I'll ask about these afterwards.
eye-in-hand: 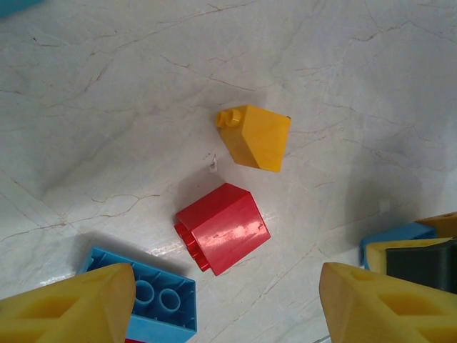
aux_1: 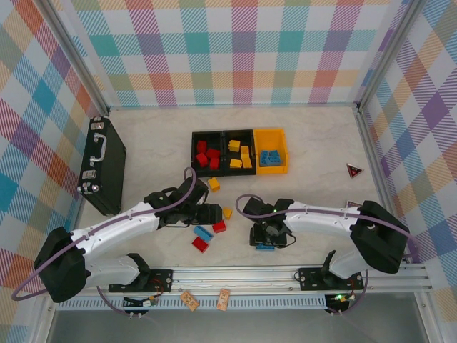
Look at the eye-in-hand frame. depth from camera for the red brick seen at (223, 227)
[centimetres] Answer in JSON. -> {"estimate_cm": 14.8}
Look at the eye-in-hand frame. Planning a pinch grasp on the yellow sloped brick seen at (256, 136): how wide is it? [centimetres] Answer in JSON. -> {"estimate_cm": 4.2}
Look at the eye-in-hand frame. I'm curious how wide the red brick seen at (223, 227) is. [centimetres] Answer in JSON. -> {"estimate_cm": 4.3}
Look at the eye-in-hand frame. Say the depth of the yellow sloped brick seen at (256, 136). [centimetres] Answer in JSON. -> {"estimate_cm": 14.9}
